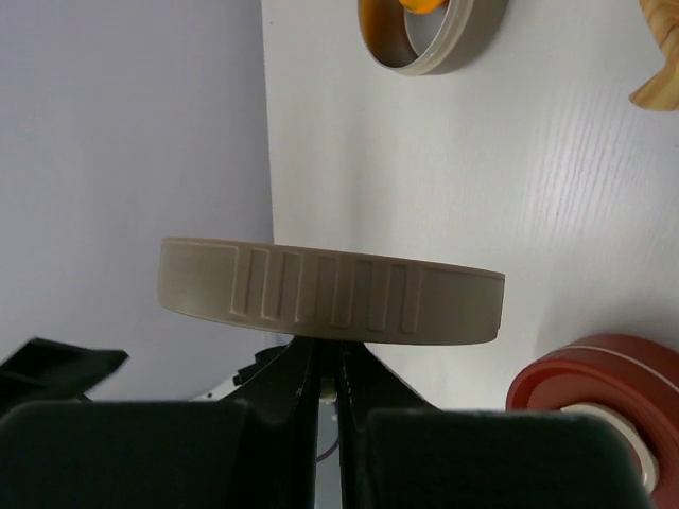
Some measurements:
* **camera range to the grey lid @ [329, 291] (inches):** 3.6
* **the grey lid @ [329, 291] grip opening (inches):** 0.8
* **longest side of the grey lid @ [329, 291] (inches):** 3.7
